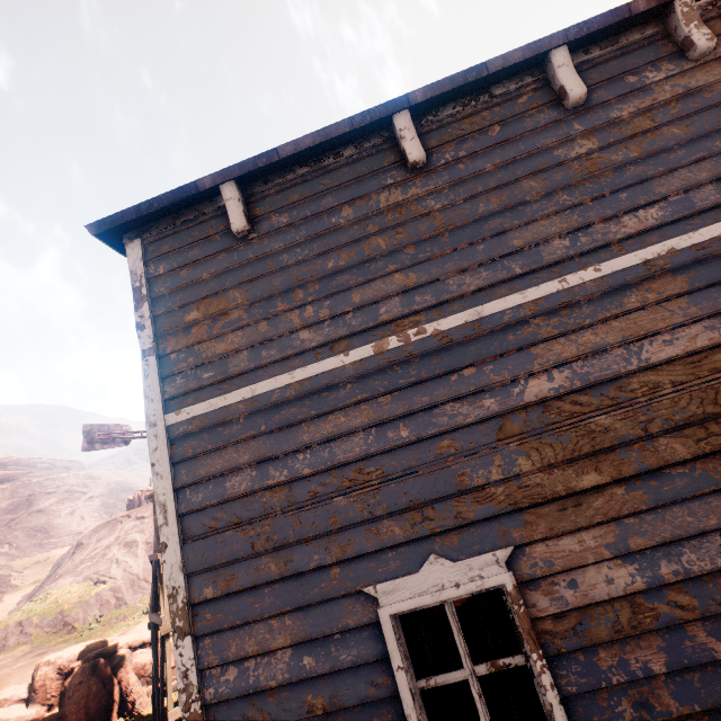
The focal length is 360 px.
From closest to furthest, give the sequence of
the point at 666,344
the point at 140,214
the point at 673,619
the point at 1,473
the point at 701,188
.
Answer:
the point at 673,619 < the point at 666,344 < the point at 701,188 < the point at 140,214 < the point at 1,473

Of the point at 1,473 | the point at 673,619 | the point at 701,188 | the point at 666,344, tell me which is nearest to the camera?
the point at 673,619

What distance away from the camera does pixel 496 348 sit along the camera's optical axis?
2.82 m

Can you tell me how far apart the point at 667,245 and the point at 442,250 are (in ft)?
5.56

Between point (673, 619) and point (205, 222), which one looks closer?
point (673, 619)

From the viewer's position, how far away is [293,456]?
2902 mm

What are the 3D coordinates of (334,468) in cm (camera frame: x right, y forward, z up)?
(-21, 281, -84)

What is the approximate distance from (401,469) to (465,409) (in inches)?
26.3

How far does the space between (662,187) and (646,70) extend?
1229mm

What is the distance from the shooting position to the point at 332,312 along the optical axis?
315cm

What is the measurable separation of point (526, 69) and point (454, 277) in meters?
2.18

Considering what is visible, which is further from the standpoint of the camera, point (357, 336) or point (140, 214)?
point (140, 214)

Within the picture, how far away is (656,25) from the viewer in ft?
10.7

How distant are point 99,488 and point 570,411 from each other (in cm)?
8240

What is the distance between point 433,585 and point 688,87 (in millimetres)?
4550

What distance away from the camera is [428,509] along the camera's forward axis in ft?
8.61

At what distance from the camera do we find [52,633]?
23766 mm

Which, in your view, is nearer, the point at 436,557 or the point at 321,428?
the point at 436,557

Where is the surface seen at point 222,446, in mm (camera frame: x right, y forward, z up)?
(-1156, 3020, -722)

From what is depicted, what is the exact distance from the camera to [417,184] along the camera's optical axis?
3332 mm

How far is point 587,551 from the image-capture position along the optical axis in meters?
2.38

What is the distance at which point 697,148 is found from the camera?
116 inches

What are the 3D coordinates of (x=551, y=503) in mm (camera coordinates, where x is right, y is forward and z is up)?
(1323, 2498, -988)
